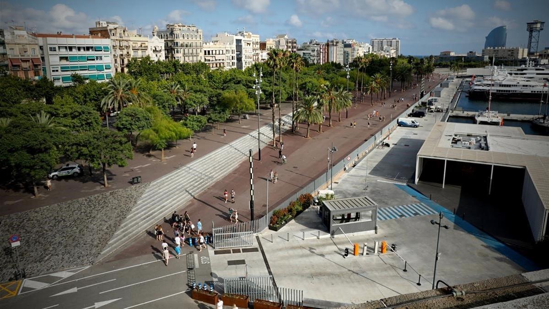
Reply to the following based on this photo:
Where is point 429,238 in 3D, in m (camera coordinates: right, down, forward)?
(11.96, 6.46, 29.27)

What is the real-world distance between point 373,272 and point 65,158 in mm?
39581

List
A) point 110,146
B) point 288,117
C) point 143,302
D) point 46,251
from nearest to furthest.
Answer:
point 143,302
point 46,251
point 110,146
point 288,117

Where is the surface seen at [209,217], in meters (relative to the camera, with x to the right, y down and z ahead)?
(-5.70, 5.52, 33.16)

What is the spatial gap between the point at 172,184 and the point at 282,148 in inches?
768

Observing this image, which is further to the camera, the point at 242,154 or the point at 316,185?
the point at 242,154

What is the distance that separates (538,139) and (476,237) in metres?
26.7

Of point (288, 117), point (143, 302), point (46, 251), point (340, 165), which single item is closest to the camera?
point (143, 302)

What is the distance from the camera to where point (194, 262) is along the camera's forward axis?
2642 centimetres

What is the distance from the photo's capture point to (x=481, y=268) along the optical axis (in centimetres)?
2502

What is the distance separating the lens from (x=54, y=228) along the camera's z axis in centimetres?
2953

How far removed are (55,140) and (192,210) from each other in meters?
14.2

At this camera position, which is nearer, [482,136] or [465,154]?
[465,154]

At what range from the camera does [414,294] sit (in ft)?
47.9

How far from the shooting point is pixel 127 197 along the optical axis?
34.6m

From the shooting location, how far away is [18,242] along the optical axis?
24.9 m

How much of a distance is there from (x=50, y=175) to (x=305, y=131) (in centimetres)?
3912

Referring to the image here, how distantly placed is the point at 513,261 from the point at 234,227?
65.5ft

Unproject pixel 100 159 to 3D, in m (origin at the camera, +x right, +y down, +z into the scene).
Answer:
(-16.33, 0.47, 35.56)

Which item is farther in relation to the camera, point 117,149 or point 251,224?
point 117,149

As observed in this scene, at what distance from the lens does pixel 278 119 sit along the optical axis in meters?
71.2

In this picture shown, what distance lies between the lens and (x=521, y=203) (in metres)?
35.6

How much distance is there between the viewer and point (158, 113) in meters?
50.9
